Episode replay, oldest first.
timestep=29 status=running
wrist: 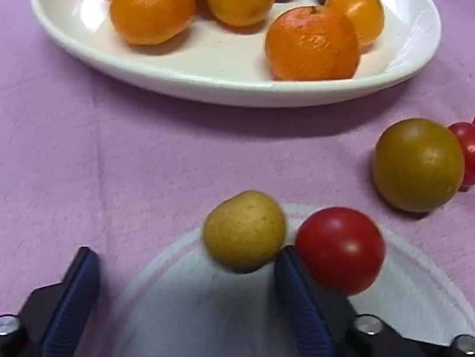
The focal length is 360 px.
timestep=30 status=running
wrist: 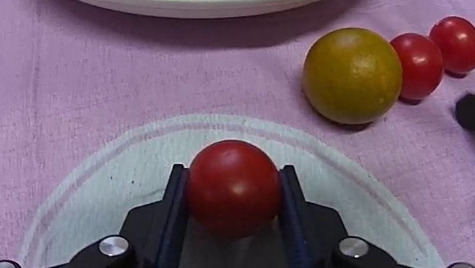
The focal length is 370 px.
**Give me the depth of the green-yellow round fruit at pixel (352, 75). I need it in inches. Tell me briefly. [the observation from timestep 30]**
Maybe 4.9 inches.

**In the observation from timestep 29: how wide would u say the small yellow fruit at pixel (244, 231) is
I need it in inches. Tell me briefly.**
I'd put it at 1.1 inches.

